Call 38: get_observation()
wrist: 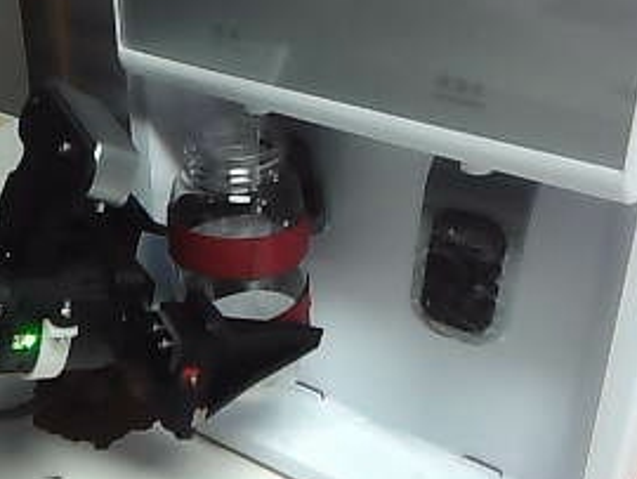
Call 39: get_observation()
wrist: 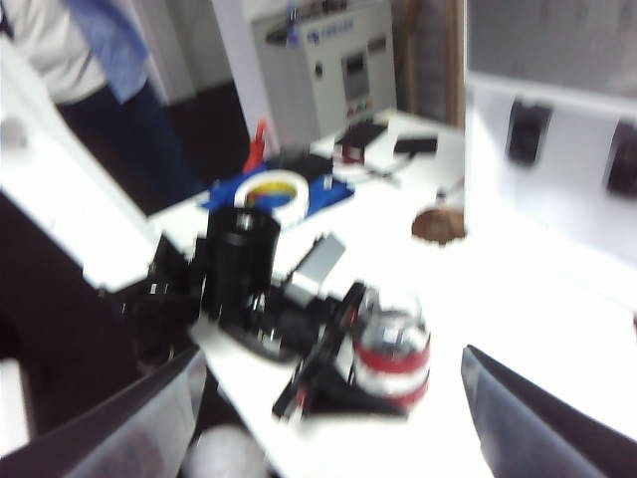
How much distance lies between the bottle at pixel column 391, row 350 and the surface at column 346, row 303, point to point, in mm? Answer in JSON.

{"result_mm": 76}

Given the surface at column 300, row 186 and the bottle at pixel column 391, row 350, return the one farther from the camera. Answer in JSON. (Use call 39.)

{"result": "surface at column 300, row 186"}

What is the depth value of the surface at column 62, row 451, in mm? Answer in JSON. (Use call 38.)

{"result_mm": 575}

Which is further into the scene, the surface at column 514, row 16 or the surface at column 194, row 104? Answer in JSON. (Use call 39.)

{"result": "surface at column 194, row 104"}

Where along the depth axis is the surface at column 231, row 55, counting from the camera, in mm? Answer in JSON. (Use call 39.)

{"result_mm": 2427}

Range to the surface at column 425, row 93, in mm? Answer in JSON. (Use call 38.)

{"result_mm": 402}

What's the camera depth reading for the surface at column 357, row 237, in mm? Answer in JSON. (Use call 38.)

{"result_mm": 503}

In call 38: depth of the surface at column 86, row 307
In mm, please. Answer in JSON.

{"result_mm": 445}

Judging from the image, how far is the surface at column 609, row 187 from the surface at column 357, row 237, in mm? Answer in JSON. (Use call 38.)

{"result_mm": 146}

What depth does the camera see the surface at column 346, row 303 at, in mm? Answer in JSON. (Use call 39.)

{"result_mm": 416}

